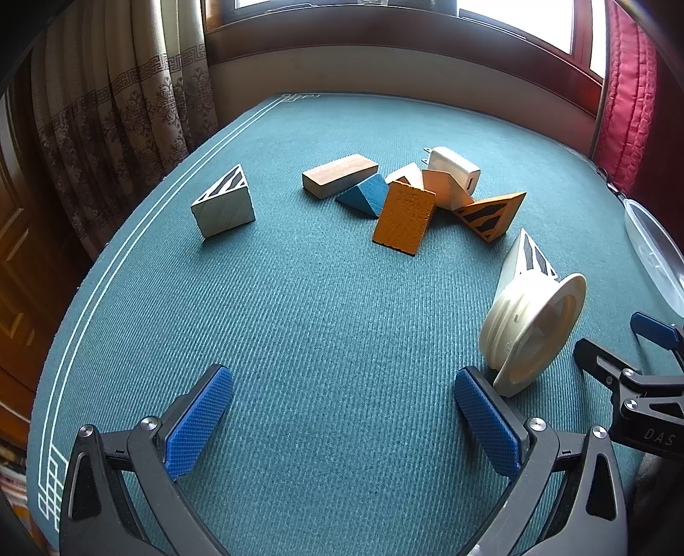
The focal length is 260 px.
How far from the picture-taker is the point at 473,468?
0.280 ft

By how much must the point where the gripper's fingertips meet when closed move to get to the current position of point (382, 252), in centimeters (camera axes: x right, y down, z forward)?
(2.5, -5.8, 2.9)

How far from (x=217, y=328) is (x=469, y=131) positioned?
1.380ft

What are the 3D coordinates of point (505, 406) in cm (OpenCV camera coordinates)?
(5.8, 4.1, 7.3)

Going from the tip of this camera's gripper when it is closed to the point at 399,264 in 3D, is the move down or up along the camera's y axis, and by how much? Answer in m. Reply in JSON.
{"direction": "up", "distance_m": 0.050}

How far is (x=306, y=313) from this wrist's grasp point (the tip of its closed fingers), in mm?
29

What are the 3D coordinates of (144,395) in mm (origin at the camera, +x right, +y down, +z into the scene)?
(-104, 56, 101)

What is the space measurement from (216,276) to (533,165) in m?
0.408

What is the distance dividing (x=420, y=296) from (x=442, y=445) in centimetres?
7.9

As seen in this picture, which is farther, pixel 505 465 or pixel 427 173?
pixel 427 173

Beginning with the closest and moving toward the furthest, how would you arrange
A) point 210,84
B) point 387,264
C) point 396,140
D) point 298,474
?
point 298,474
point 387,264
point 396,140
point 210,84

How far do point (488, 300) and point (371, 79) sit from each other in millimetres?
584

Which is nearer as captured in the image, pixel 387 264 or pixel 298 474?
pixel 298 474

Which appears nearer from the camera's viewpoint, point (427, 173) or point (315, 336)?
point (315, 336)

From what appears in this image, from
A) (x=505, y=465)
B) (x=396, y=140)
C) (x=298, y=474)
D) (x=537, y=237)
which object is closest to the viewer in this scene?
(x=505, y=465)

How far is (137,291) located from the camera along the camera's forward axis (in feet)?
0.462

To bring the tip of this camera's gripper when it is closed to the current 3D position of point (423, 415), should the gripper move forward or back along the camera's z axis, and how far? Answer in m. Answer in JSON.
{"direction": "back", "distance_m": 0.028}

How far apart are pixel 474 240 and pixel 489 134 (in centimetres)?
30.7

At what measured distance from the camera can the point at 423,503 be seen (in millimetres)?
78

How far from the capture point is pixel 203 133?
21.93 inches

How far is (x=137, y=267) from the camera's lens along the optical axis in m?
0.154

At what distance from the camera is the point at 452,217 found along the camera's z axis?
18.2 cm

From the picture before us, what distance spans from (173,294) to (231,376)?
7.3cm

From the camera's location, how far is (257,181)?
21.4 centimetres

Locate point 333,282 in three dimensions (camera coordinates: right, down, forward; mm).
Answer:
(-5, -4, 146)

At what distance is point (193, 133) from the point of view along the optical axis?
0.542 meters

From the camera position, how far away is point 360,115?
33.5 centimetres
